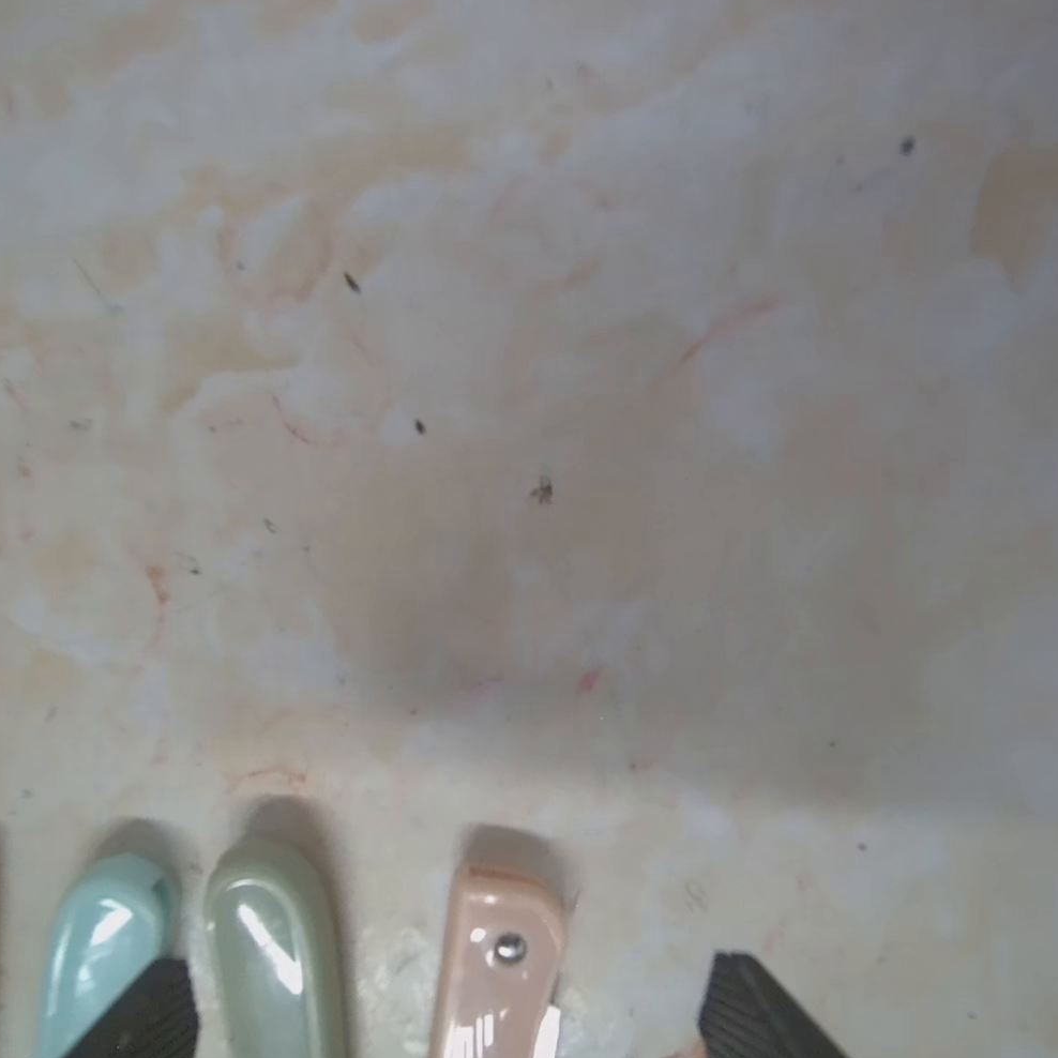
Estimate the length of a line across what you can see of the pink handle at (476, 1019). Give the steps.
Real size: about 2.2 cm
Edges: (436, 1014), (539, 1029)
Apparent size = sqrt((539 - 436)^2 + (1029 - 1014)^2) = 104 px
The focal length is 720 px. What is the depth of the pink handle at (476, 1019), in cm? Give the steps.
Depth = focal length * real size / apparent size = 720 * 2.2 / 104 = 15.2 cm
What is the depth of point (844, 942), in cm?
14.8
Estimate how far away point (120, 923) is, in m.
0.161
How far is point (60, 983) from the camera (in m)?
0.165
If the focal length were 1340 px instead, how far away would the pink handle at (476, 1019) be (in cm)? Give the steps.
Depth = focal length * real size / apparent size = 1340 * 2.2 / 104 = 28.3 cm
